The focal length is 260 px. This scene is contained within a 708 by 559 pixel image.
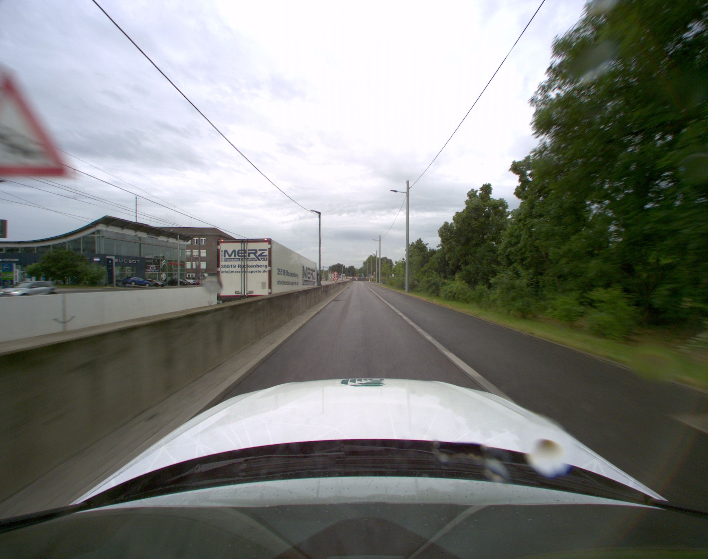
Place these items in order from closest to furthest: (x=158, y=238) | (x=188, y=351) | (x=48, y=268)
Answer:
(x=188, y=351) → (x=48, y=268) → (x=158, y=238)

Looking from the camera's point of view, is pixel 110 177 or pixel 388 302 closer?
pixel 110 177

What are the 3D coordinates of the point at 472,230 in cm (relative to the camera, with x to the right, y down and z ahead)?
(1051, -433, 2451)

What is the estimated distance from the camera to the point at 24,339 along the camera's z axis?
8947 mm

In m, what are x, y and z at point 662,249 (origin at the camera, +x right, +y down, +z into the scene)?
(7.99, -0.75, 6.96)

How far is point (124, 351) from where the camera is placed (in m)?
2.49

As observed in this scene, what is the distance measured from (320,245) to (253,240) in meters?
5.66

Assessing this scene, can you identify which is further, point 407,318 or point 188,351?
point 407,318

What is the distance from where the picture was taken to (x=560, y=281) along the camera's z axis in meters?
13.4

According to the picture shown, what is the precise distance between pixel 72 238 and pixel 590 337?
215 ft

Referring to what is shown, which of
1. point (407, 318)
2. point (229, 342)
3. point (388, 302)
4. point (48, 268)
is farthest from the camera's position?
point (48, 268)

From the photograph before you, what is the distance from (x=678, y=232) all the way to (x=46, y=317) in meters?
19.0

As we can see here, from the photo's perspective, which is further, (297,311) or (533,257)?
(533,257)

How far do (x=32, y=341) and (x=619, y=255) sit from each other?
20.6 m

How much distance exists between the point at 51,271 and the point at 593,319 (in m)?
59.9

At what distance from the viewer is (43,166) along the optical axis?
184 centimetres

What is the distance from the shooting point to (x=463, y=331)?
701 centimetres

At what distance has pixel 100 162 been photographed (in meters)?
1.89

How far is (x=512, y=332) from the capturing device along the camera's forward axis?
6725mm

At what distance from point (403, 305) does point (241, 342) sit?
9.72 m

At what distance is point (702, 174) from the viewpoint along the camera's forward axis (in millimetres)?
4956

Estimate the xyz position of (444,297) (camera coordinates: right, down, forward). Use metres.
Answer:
(6.05, 1.40, 18.77)

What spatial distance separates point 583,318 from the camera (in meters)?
7.87
